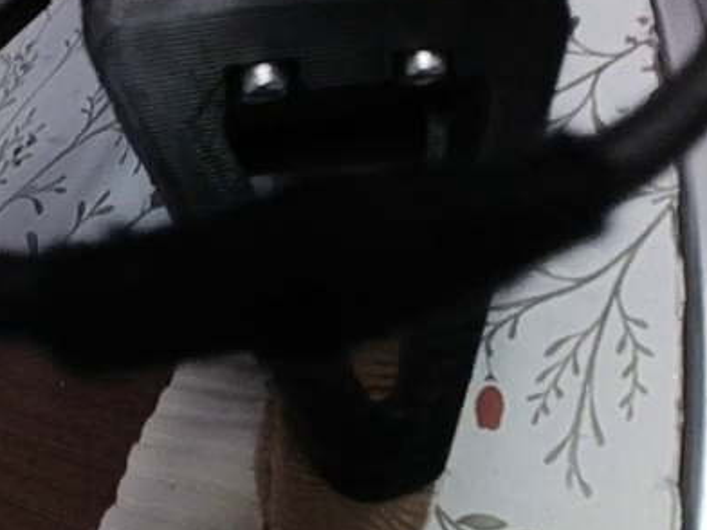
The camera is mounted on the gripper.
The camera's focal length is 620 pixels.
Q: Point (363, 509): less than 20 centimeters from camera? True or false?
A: True
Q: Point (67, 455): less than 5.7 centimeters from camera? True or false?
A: False
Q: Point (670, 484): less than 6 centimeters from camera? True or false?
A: False
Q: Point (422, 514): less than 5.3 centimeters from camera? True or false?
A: False
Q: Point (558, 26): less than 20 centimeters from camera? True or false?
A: True
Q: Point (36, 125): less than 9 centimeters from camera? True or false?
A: False
